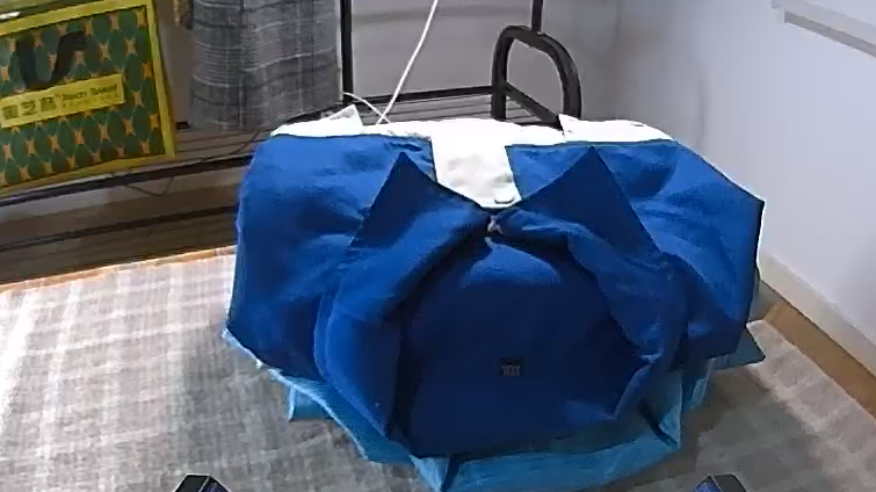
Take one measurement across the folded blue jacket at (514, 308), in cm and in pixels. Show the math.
Physical size ≈ 30.1 cm
Edge pixels: (228, 297), (748, 317)
Size in the image = √((748 − 228)² + (317 − 297)²) = 520 px
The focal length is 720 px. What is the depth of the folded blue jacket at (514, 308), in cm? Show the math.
Distance from the camera = focal length × physical size ÷ size in the image = 720 × 30.1 ÷ 520 = 41.7 cm
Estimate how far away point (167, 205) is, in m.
1.32
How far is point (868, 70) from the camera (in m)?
0.92
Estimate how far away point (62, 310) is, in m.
0.53
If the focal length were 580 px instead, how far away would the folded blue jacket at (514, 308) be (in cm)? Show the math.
Distance from the camera = focal length × physical size ÷ size in the image = 580 × 30.1 ÷ 520 = 33.6 cm
